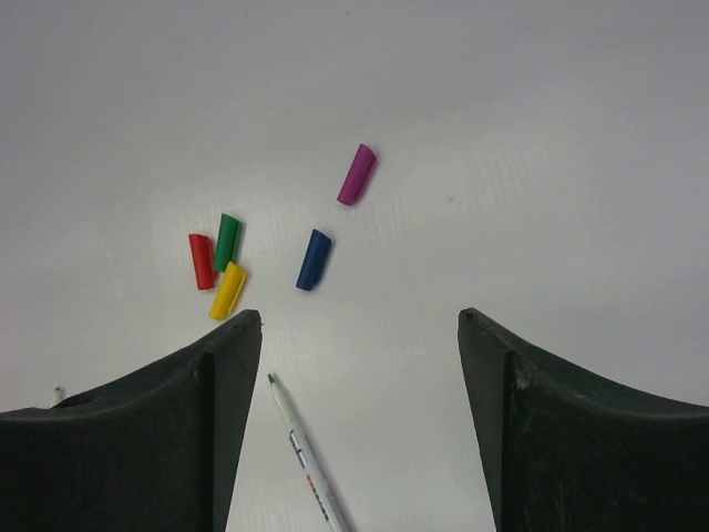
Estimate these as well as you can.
**Question:** With a barrier placed midway between the purple cap seen at x=352, y=187 and the yellow cap seen at x=235, y=276, which side of it in the image, left or right, would the arm reach to grab the purple cap seen at x=352, y=187?
[A] left
[B] right
**Answer:** B

**Question:** Suppose someone rolled the yellow cap seen at x=235, y=276 directly at the purple cap seen at x=352, y=187. Would it head toward the left or right of the photo?
[A] left
[B] right
**Answer:** B

